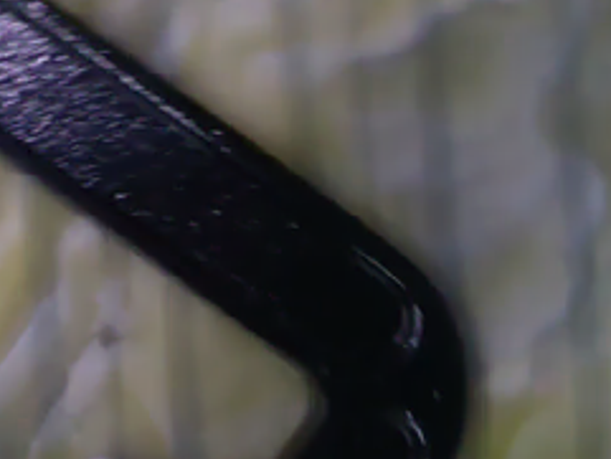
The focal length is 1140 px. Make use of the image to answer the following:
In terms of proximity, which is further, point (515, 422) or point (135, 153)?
point (515, 422)

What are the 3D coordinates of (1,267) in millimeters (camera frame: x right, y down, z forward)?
(-88, 11, 324)

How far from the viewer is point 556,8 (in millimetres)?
358

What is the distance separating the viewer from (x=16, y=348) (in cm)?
32.4

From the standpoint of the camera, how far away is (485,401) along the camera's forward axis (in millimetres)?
350

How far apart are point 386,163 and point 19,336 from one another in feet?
0.393

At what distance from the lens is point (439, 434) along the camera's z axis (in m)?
0.334

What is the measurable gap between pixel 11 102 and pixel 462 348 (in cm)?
14.6

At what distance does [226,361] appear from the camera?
336mm

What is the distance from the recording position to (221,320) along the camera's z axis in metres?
0.336

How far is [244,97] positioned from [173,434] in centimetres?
10.1

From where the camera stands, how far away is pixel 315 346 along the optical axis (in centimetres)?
32.9

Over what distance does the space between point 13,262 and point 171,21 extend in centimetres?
8.4

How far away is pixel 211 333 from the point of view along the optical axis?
335mm

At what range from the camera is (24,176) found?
32.7 cm

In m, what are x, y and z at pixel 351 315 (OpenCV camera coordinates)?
(0.013, 0.025, 0.331)

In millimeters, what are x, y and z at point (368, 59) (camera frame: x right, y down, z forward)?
(18, -50, 347)

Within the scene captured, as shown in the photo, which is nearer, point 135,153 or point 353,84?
point 135,153

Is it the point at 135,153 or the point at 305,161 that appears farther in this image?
the point at 305,161

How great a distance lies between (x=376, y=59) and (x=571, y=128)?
6.2 centimetres

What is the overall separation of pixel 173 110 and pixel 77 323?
6.8 cm
